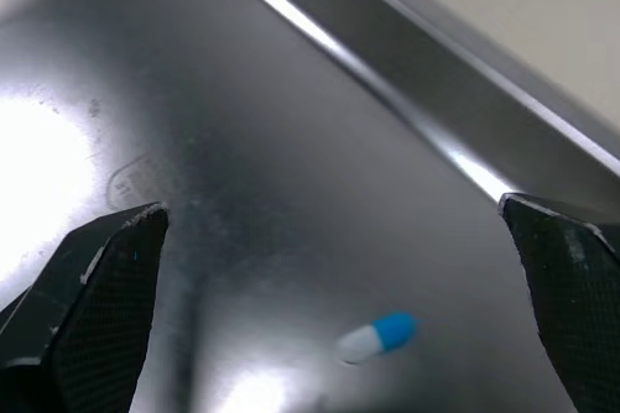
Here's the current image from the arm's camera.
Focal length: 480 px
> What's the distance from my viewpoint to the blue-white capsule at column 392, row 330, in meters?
0.121 meters
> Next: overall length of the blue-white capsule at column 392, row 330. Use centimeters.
2.1 centimeters
